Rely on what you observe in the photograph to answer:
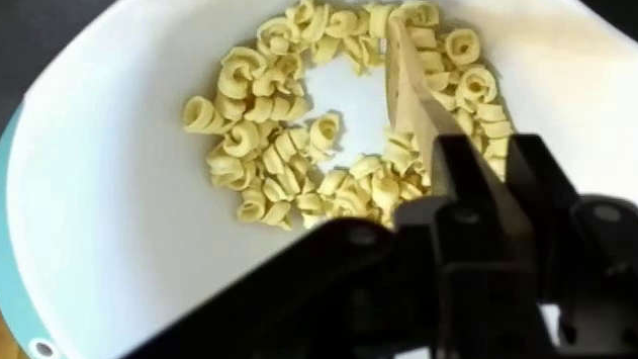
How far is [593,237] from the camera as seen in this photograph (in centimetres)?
11.9

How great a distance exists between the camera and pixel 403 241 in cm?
12.9

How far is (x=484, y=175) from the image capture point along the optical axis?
14.6cm

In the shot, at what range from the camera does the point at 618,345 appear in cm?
10.5

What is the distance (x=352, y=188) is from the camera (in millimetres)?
420

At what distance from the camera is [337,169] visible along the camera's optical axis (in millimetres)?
420

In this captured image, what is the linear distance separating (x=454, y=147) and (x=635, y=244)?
5.0 centimetres

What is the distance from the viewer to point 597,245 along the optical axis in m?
0.117

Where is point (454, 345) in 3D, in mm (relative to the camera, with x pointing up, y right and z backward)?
(-20, 17, -92)

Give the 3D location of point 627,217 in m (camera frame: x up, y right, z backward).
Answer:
(-0.007, 0.053, -0.126)

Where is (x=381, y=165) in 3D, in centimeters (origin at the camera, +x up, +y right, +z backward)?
(0.8, 3.6, -41.7)

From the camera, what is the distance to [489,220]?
126mm

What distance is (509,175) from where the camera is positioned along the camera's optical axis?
169 millimetres
